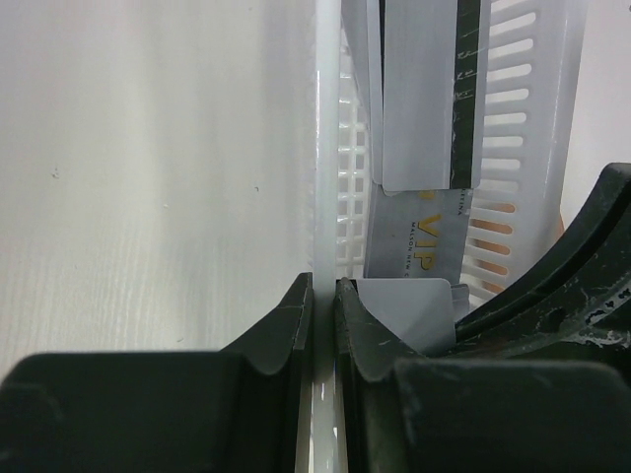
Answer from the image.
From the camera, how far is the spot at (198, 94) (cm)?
Roughly 24.3 centimetres.

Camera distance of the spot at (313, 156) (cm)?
Roughly 25.5 centimetres.

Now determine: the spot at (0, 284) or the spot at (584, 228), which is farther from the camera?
The spot at (0, 284).

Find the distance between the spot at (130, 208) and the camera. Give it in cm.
Roughly 22.9 centimetres.

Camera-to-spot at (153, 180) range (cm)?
Roughly 23.3 centimetres.

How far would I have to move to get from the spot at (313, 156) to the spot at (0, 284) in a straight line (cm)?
Roughly 19.4 centimetres.

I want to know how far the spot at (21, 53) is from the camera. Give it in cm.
Roughly 22.1 centimetres.

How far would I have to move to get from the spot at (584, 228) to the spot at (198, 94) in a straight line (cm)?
Roughly 22.1 centimetres.

